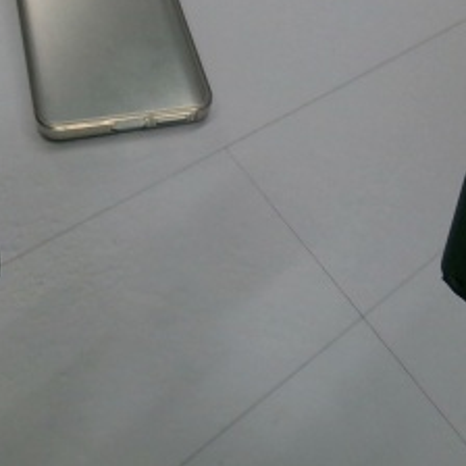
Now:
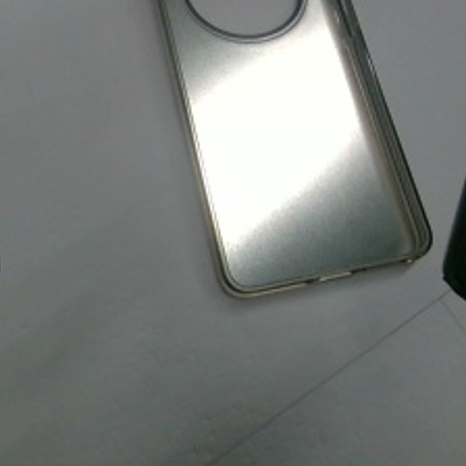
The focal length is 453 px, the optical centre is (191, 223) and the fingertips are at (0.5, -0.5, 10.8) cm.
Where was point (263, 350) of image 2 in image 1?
[70, 178]
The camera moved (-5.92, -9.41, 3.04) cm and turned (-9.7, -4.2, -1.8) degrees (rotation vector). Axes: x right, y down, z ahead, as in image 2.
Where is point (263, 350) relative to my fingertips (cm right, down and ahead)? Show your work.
Match in image 1: (70, 178)
Lens distortion: small
With the camera's turn undone = (70, 178) rotated by (9.7, 4.2, 1.8) degrees = (104, 97)
Shift in y = 97 - 350 = -253 px
Pixels from centre = 97 - 223 = -126 px
Depth = (focal length × move down - pixels from centre × move ahead) / shift = (453 × (-9.41) - (-126) × 3.04) / (-253) = (-4262.73 - (-383.04)) / (-253) = -3879.69 / (-253) = 15.3 cm
Right of the camera = (x - centre x) × depth / focal length = (263 - 191) × 15.3 / 453 = 2.4 cm
Down from the camera = (y - centre y) × depth / focal length = (350 - 223) × 15.3 / 453 = 4.3 cm
Offset = (right, down, depth) - fingertips = (2.4, 4.3, 15.3) - (0.5, -0.5, 10.8) = (1.9, 4.8, 4.5) cm
Is that point where the fingertips would close? no
